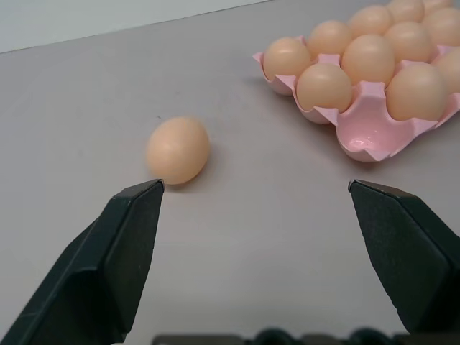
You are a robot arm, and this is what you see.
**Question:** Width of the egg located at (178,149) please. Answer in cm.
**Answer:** 4.0

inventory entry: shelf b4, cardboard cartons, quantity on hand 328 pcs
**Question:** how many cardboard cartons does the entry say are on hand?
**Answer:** 328 pcs

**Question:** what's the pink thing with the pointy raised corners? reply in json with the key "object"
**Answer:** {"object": "egg tray"}

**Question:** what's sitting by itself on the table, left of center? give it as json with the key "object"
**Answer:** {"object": "egg"}

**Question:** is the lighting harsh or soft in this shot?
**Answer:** the lighting is soft and fairly even, with only faint shadows.

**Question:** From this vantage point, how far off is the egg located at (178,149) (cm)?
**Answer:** 17.1

